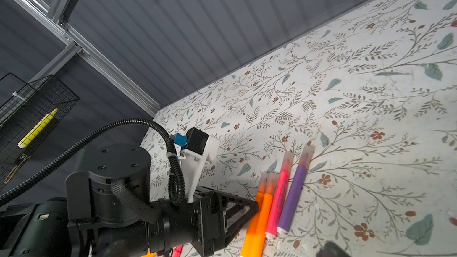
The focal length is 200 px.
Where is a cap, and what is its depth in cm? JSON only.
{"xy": [288, 157], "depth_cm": 33.3}
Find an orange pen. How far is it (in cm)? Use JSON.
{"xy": [250, 234], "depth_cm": 29.8}
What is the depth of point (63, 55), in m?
0.70
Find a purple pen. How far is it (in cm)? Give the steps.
Location: (292, 199)
Edge pixels: (281, 234), (309, 145)
Size in pixels = √((309 − 281)² + (234 − 145)²) = 93 px
True size ≈ 13.6 cm
Depth = focal length × true size / size in pixels = 200 × 13.6 / 93 = 29.2 cm
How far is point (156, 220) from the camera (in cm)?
22.5
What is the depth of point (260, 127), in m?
0.43
